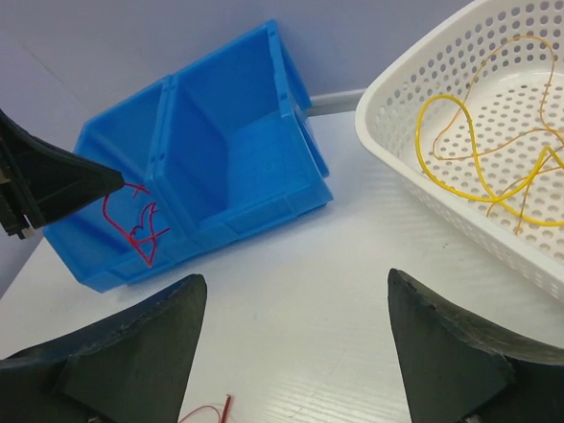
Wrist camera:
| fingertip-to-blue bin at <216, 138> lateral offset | left by 12 cm |
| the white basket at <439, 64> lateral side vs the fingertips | right |
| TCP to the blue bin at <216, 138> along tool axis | 36 cm |
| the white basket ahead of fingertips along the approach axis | 28 cm |
